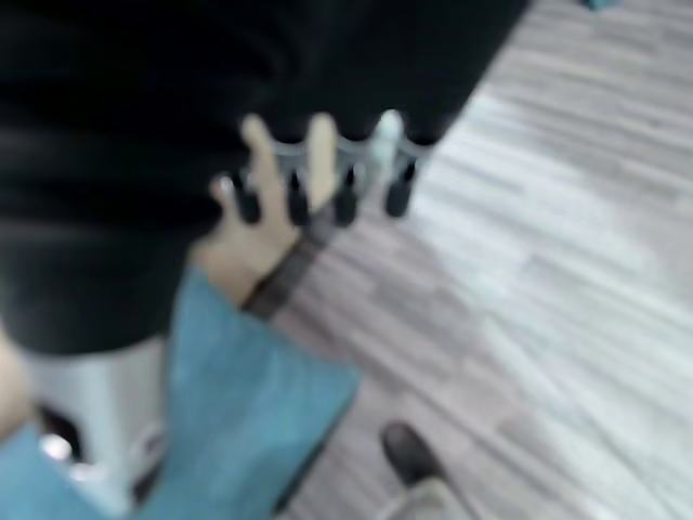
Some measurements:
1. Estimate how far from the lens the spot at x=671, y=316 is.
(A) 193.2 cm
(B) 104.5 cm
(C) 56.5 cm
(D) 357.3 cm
C
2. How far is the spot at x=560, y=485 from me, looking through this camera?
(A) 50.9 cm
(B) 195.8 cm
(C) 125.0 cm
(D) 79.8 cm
A
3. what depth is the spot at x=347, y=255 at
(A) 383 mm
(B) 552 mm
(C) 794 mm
C
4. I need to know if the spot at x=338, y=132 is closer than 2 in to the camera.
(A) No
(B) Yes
A
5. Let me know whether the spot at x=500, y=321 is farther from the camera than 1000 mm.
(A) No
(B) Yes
A
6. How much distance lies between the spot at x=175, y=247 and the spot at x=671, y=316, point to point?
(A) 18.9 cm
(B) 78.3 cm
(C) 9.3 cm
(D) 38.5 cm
B
